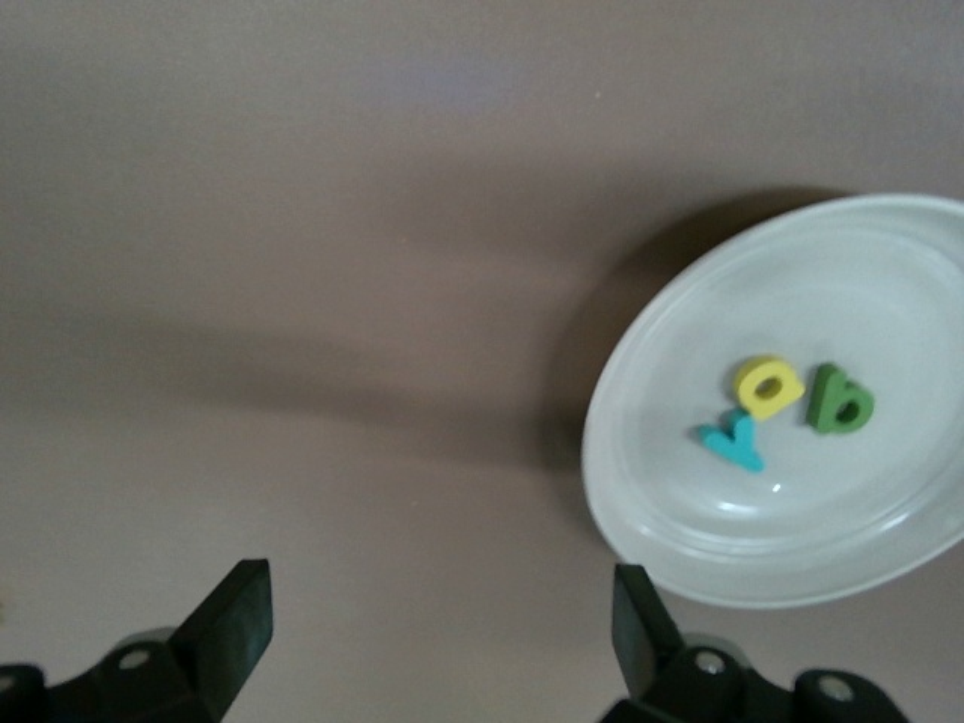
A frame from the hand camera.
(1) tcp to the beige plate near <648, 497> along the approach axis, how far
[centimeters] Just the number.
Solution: 11
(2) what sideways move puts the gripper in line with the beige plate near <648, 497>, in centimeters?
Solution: right: 9
